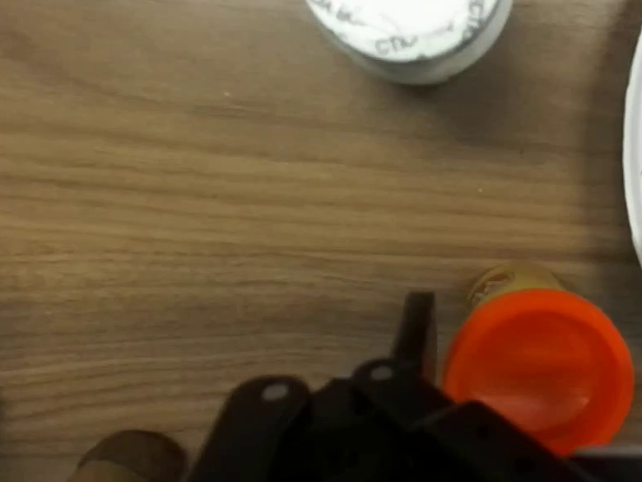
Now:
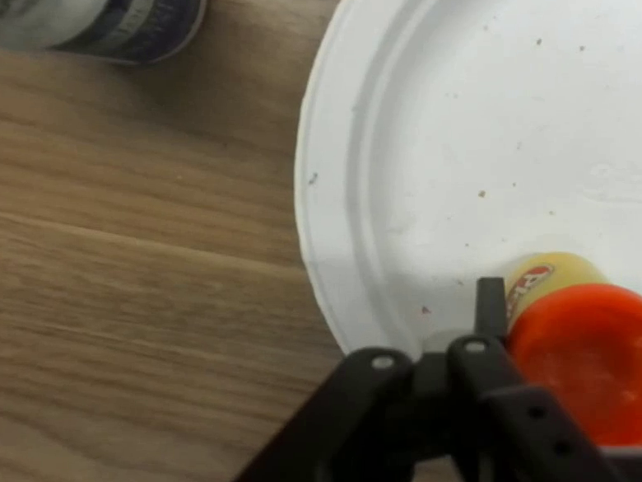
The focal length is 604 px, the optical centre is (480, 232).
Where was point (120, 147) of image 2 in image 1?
[422, 170]
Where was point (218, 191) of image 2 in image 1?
[519, 198]
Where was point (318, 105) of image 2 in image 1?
[640, 93]
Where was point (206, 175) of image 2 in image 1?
[506, 184]
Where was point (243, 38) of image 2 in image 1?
[533, 39]
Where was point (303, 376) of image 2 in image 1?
hidden
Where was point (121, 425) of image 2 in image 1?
hidden
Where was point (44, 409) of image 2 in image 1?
hidden
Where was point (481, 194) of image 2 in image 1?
out of view
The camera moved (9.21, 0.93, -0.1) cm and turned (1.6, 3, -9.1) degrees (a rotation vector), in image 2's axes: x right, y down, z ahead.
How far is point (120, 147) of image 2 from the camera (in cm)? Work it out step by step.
In image 1: (422, 170)
Lens distortion: small
With the camera's turn undone = (422, 170) rotated by (-1.6, -3, 9.1) degrees = (399, 176)
Shift in x = 399 − 120 = 279 px
Pixels from centre = 399 − 480 = -81 px
Depth = (focal length × move right − pixels from centre × move ahead) / shift = (604 × 9.21 − (-81) × (-0.1)) / 279 = (5562.84 − 8.1) / 279 = 5554.74 / 279 = 19.9 cm
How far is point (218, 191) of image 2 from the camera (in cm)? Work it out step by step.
In image 1: (519, 198)
Lens distortion: small
With the camera's turn undone = (519, 198) rotated by (-1.6, -3, 9.1) degrees = (491, 219)
Shift in x = 491 − 218 = 273 px
Pixels from centre = 491 − 480 = 11 px
Depth = (focal length × move right − pixels from centre × move ahead) / shift = (604 × 9.21 − 11 × (-0.1)) / 273 = (5562.84 − (-1.1)) / 273 = 5563.94 / 273 = 20.4 cm
